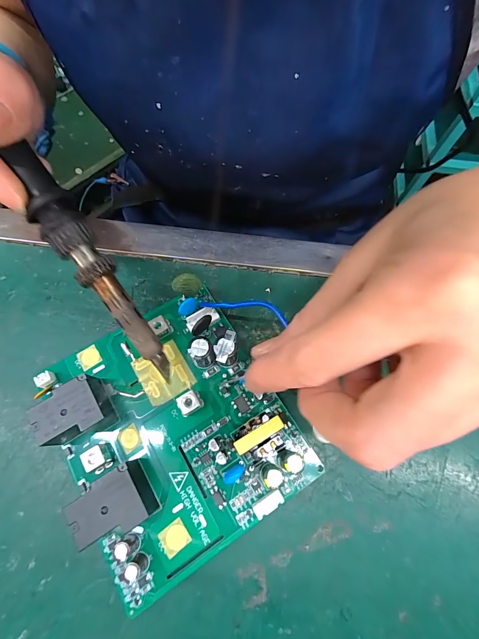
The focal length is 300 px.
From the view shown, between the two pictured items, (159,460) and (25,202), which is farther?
(159,460)

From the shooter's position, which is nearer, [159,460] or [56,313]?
[159,460]

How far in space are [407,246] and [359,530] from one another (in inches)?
5.69

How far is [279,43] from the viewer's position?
0.394 feet

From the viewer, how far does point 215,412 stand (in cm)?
16.9

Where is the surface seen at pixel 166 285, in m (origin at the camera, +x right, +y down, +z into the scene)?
(-0.049, -0.022, 0.201)

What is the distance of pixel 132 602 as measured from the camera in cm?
13.9

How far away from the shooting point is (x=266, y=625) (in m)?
0.140

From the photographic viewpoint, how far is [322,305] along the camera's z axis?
0.399 feet

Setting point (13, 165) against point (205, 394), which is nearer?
point (13, 165)

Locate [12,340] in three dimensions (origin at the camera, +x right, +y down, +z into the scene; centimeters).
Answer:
(-13.9, 1.3, 18.5)

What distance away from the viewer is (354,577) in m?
0.147

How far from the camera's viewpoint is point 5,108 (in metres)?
0.115

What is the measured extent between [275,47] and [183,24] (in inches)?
1.44

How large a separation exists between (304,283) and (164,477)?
14.1 cm

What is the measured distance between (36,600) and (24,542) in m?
0.026

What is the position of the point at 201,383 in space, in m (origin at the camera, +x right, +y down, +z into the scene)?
(-0.022, 0.037, 0.174)

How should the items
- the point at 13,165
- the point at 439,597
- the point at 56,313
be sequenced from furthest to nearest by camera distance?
1. the point at 56,313
2. the point at 439,597
3. the point at 13,165

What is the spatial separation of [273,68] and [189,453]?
0.186 meters

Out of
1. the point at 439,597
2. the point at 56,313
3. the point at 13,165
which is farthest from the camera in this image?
the point at 56,313

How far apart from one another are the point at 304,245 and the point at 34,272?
0.183 metres

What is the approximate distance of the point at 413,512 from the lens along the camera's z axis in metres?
0.157

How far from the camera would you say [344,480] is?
0.528ft
